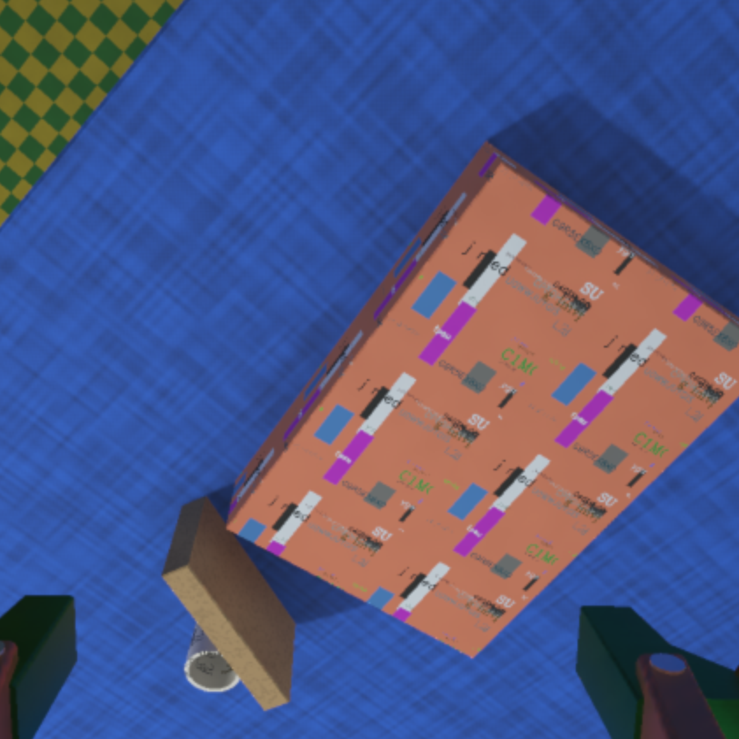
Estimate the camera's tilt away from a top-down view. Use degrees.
~27°.
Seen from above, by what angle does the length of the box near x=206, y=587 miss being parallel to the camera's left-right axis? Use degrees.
~64°.
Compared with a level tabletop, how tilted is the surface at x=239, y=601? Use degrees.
~90°.
